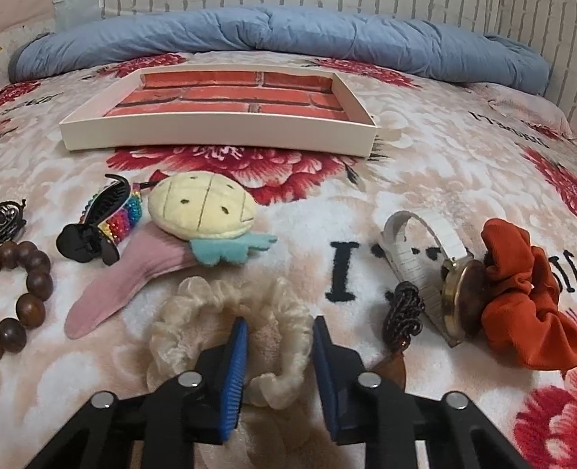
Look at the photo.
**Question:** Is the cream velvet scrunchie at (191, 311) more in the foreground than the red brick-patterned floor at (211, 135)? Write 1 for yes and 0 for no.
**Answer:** 1

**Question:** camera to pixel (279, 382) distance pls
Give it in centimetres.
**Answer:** Approx. 8.8 centimeters.

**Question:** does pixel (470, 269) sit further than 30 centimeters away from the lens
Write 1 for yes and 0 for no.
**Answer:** 0

